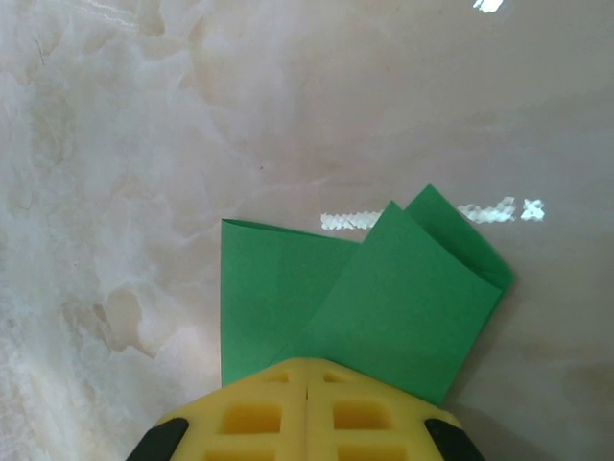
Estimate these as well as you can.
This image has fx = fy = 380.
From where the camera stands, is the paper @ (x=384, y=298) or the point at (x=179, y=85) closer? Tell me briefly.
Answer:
I'd say the paper @ (x=384, y=298).
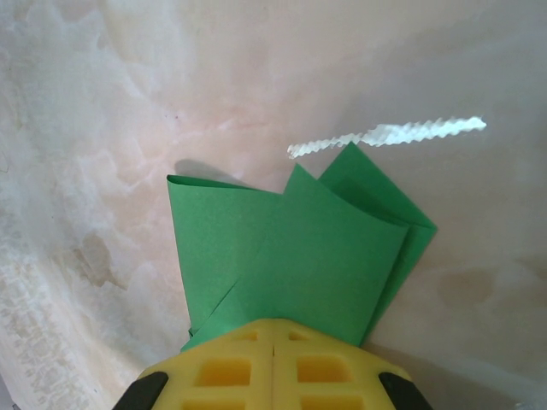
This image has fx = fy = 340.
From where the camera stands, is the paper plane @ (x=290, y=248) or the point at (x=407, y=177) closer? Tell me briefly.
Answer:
I'd say the point at (x=407, y=177).
